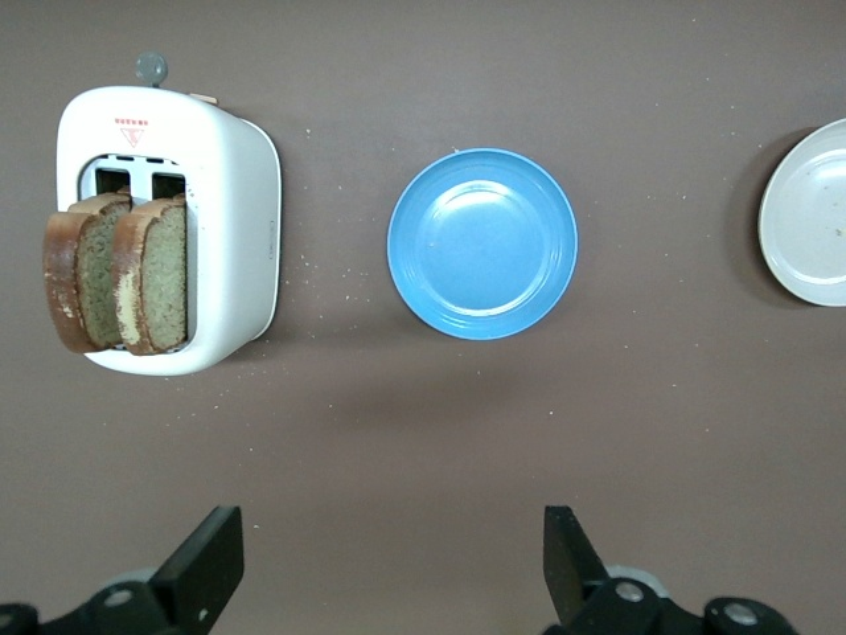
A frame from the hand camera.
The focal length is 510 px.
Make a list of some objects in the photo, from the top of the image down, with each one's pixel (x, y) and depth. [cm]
- white toaster: [156, 142], 37.4 cm
- white plate: [803, 213], 55.2 cm
- blue plate: [483, 244], 54.9 cm
- bread slice: [77, 246], 32.4 cm
- bread slice: [148, 273], 33.9 cm

